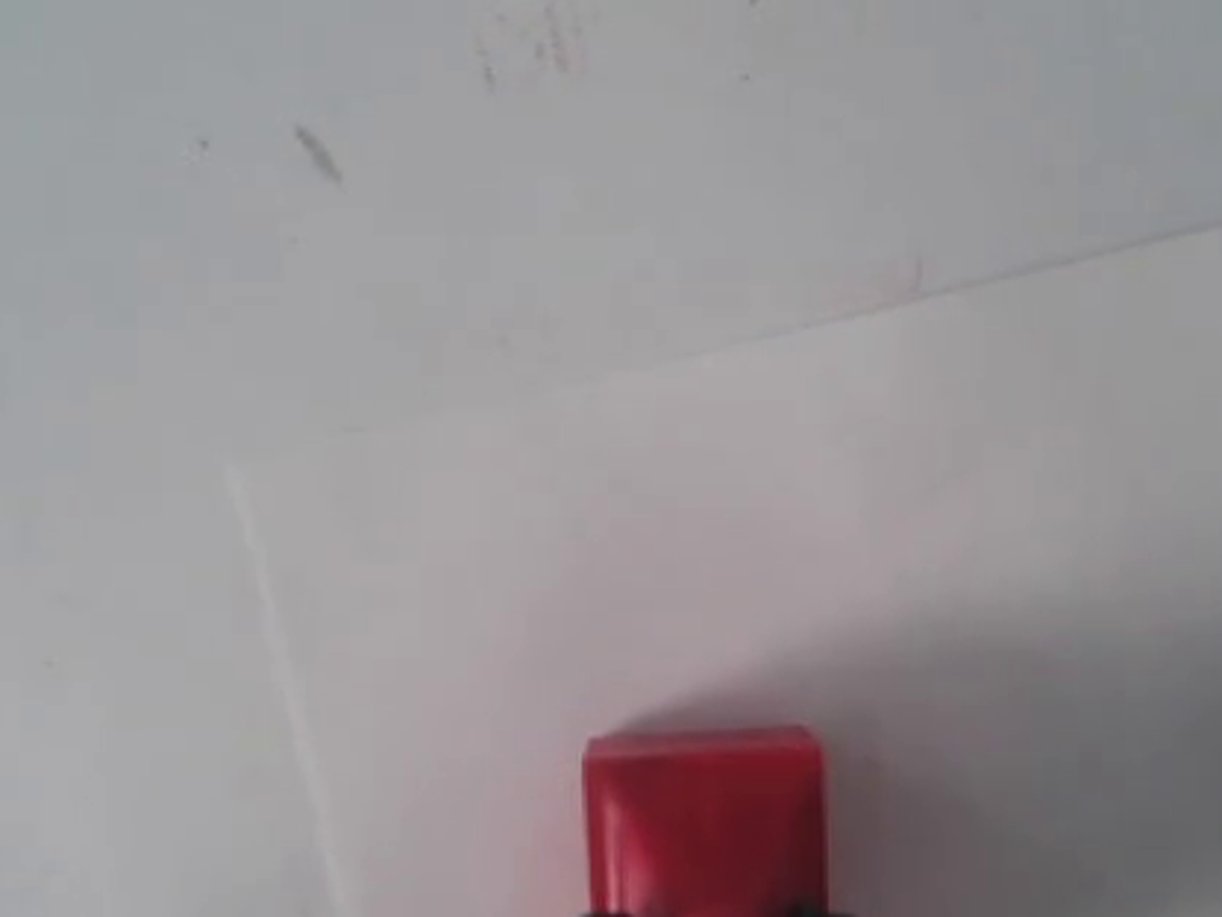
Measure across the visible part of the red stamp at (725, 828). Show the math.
True size ≈ 1.9 cm
Edges: (587, 834), (825, 824)
Apparent size = √((825 − 587)² + (834 − 824)²) = 238 px
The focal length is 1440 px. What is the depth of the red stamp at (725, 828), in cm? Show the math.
Distance from the camera = focal length × true size / apparent size = 1440 × 1.9 / 238 = 11.5 cm
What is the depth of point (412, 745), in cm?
13.0
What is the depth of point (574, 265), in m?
0.127
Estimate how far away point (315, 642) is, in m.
0.129
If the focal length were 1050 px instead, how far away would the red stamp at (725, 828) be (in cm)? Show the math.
Distance from the camera = focal length × true size / apparent size = 1050 × 1.9 / 238 = 8.4 cm
